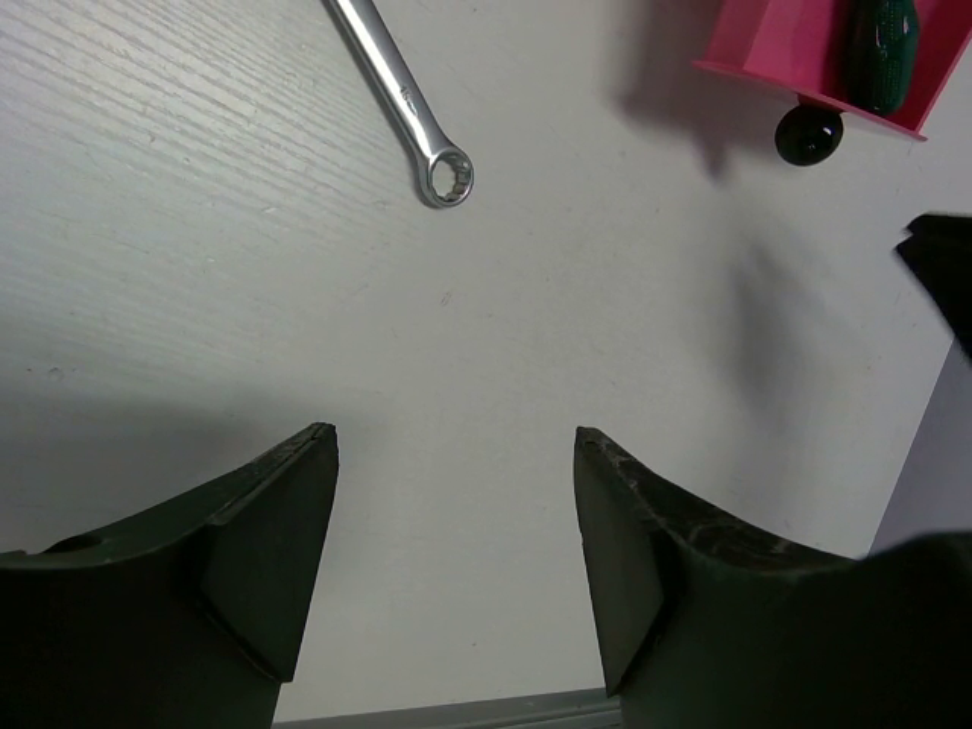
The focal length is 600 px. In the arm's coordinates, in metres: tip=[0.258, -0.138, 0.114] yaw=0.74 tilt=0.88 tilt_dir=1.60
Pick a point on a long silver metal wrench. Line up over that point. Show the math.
Long silver metal wrench: pixel (369, 37)
Spot straight below the gripper: (298, 360)
Offset right in the image ~ 0.031 m
Offset up in the image ~ 0.114 m
Image right, in the arm's axes = (cos(yaw), sin(yaw)) = (cos(0.74), sin(0.74)) = (0.738, 0.674)
Image up, in the arm's axes = (-sin(yaw), cos(yaw)) = (-0.674, 0.738)
Move = offset right * image right + offset up * image up = 0.031 * (0.738, 0.674) + 0.114 * (-0.674, 0.738) = (-0.054, 0.105) m
Goal = tip + move = (0.258, -0.138) + (-0.054, 0.105) = (0.204, -0.033) m
Length of the move = sqrt((-0.054)**2 + 0.105**2) = 0.118 m
Lined up before the move (within 0.02 m)? 0.118 >= 0.02, so no
